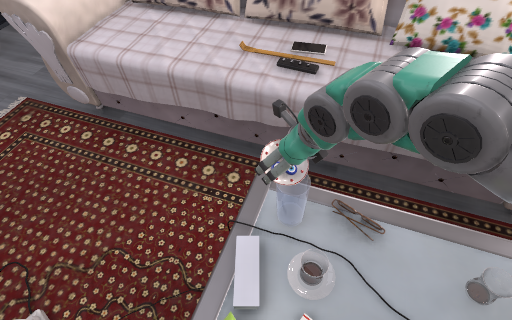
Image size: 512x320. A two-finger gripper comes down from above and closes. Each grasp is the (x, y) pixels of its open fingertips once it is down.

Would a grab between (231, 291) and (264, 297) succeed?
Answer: No

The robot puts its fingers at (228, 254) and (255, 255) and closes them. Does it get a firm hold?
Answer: No

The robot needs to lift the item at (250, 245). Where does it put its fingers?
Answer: [[231, 272], [263, 272]]

